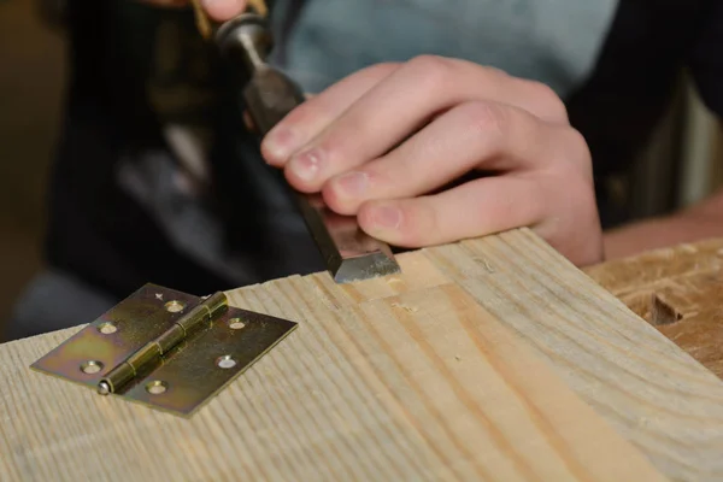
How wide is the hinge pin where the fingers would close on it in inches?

0.2 in

